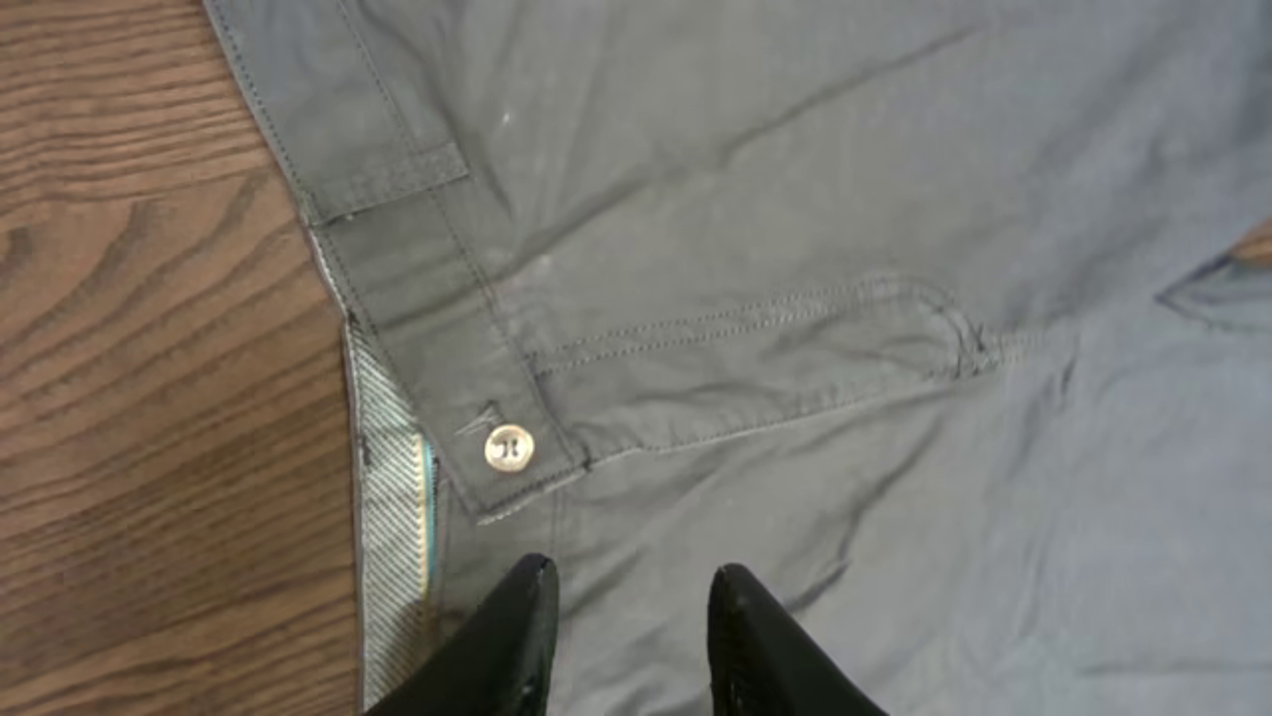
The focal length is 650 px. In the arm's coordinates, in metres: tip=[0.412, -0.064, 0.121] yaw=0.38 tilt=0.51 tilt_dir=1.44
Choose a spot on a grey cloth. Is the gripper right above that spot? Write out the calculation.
Grey cloth: pixel (792, 247)
Going straight down, the gripper lands at: (534, 453)
Offset right in the image ≈ 0.097 m
Offset up in the image ≈ 0.075 m
Image right, in the arm's axes = (cos(yaw), sin(yaw)) = (cos(0.38), sin(0.38)) = (0.929, 0.371)
Image up, in the arm's axes = (-sin(yaw), cos(yaw)) = (-0.371, 0.929)
Move = offset right * image right + offset up * image up = 0.097 * (0.929, 0.371) + 0.075 * (-0.371, 0.929) = (0.062, 0.106) m
Goal = tip + move = (0.412, -0.064) + (0.062, 0.106) = (0.474, 0.042) m
Length of the move = sqrt(0.062^2 + 0.106^2) = 0.123 m
Lined up (within 0.02 m)? 0.123 >= 0.02, so no
